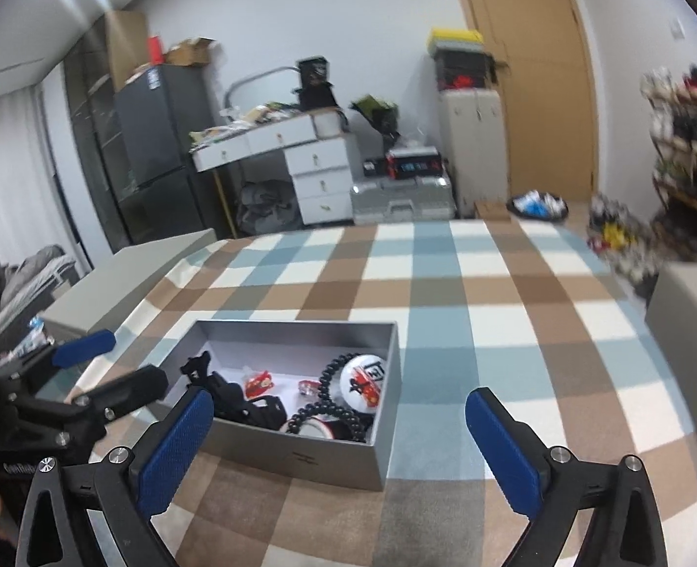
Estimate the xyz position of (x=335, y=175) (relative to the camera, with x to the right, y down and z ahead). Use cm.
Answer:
(-6.9, -58.9, 156.7)

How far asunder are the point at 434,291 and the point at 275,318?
0.618 feet

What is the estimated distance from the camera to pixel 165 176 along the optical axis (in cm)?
167.2

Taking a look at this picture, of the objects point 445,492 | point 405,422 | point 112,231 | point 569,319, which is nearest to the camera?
point 445,492

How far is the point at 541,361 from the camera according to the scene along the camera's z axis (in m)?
0.219

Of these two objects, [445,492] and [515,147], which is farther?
[515,147]

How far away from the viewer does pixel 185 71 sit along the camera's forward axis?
1502 mm

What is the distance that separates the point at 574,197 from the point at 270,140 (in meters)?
2.078

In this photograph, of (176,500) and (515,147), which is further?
(515,147)

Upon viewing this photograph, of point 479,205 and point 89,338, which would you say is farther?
point 479,205

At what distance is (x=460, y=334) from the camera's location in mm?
272

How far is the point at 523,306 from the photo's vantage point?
28.7 centimetres

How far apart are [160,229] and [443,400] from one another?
229.1 centimetres

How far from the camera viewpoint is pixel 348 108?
1.669 m

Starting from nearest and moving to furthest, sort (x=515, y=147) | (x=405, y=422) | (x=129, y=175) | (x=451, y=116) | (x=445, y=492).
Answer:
(x=445, y=492) < (x=405, y=422) < (x=451, y=116) < (x=515, y=147) < (x=129, y=175)

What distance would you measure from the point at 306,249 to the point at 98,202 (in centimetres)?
266.6

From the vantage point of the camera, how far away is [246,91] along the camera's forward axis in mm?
1704

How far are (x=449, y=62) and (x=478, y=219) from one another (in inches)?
33.53

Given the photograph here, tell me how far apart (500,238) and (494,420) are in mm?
411

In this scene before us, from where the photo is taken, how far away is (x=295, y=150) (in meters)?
1.518

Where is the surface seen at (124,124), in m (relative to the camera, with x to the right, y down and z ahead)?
(-1.551, -1.153, 1.470)

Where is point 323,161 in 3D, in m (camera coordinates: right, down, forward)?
(-0.131, -0.658, 1.531)

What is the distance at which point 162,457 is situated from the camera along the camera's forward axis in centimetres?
6.1
